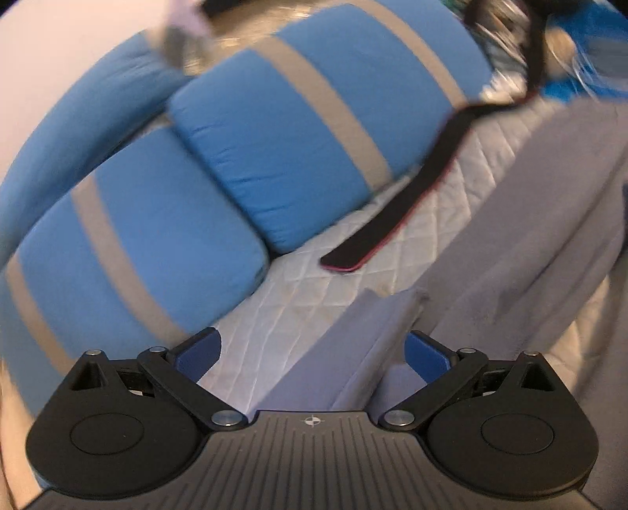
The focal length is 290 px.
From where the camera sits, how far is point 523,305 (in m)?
0.171

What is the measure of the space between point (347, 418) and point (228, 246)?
34.4cm

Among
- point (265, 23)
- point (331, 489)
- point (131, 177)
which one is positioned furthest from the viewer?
point (265, 23)

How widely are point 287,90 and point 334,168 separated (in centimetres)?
13.2

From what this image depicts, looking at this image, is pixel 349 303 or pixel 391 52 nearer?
pixel 349 303

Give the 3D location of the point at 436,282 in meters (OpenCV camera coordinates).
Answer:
(0.112, 0.017, 0.252)

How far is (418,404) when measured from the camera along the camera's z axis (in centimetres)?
6.6

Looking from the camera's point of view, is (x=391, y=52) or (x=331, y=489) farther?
(x=391, y=52)

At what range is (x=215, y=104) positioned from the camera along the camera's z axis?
35.2cm

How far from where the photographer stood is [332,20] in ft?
1.152

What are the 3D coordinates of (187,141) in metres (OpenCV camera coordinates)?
(-0.188, -0.183, 0.383)

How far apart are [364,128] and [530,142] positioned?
0.778ft

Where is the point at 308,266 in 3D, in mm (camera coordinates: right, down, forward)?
(-6, 3, 379)

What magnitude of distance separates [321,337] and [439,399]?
216mm

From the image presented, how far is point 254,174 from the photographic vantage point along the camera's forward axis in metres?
0.376

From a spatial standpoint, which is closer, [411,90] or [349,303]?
[349,303]

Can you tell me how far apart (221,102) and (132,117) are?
0.178 m

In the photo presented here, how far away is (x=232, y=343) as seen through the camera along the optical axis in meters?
0.350

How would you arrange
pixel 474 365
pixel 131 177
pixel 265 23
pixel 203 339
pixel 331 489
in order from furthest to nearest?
pixel 265 23 > pixel 131 177 > pixel 203 339 > pixel 474 365 > pixel 331 489

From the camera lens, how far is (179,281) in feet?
1.189

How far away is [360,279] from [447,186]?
0.175 meters

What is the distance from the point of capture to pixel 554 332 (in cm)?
14.9

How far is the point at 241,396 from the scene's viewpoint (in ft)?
0.935
